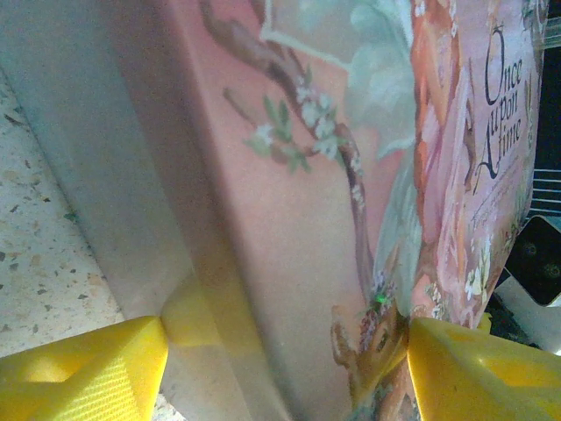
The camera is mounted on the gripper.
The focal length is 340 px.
Of point (520, 269) and point (419, 334), which lies nearer to the camera?
point (419, 334)

Tell me the distance between the camera and point (443, 41). A rough figure will do.
4 in

From the camera, how far is point (138, 297)? A rough figure will do.
4 in

What depth does the camera see point (352, 260) at? A rough figure will do.
3 in

Which of these two is further from the camera: point (330, 287), point (462, 24)?
point (462, 24)

What's the length of the vector from point (330, 287) to point (520, 269)? A rough figure will do.
8 in

